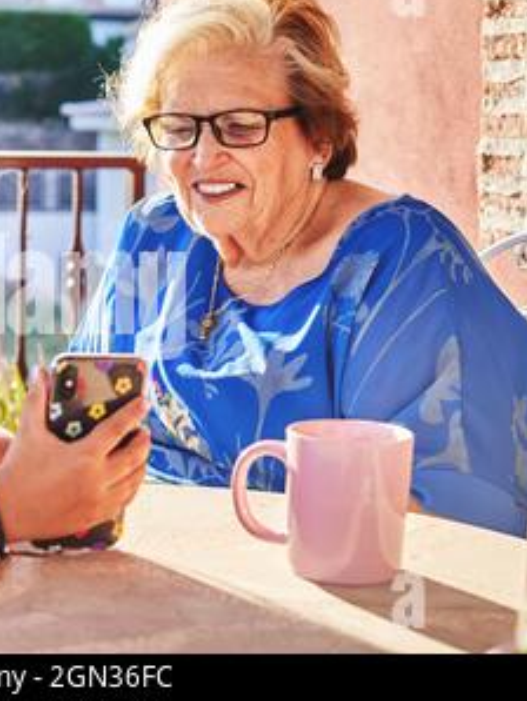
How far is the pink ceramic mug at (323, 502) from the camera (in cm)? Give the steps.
Endpoints: (232, 501), (410, 501)
Real span ~ 14.8 cm
Span in pixels = 410 - 232 = 178 px
Focal length ~ 1410 px
Distance from the camera = focal length * real span / span in pixels = 1410 * 14.8 / 178 = 117.2 cm
